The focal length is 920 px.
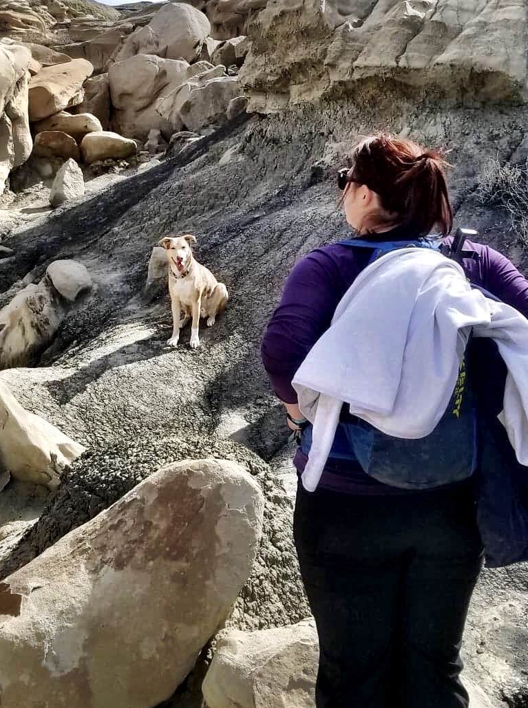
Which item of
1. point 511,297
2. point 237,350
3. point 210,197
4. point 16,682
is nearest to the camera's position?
point 511,297

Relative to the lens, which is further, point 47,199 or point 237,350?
point 47,199

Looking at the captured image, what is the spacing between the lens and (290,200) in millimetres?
8848

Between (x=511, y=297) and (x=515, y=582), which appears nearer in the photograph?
(x=511, y=297)

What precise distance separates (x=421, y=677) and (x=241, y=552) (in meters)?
1.28

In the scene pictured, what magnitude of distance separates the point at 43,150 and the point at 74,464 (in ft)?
36.1

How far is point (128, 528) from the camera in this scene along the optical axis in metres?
3.54

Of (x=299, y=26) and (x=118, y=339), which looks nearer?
(x=118, y=339)

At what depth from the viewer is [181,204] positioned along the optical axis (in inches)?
387

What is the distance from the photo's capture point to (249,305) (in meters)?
7.37

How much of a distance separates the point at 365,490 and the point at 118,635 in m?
1.62

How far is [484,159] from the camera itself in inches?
302

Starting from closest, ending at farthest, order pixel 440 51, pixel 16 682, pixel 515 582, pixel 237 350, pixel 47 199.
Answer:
pixel 16 682 → pixel 515 582 → pixel 237 350 → pixel 440 51 → pixel 47 199

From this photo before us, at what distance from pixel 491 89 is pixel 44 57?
14538 mm

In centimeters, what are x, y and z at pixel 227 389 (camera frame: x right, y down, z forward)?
(-26, 24, 663)

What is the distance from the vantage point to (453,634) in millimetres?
2171

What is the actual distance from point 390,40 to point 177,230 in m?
2.87

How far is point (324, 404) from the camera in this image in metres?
2.04

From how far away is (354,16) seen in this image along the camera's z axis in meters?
9.52

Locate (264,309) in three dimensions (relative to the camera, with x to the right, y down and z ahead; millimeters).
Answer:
(5, -352, 7213)

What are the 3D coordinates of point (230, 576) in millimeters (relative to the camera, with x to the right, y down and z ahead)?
(-116, 769, 3381)

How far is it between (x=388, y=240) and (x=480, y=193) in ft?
17.7

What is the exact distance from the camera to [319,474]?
204 centimetres
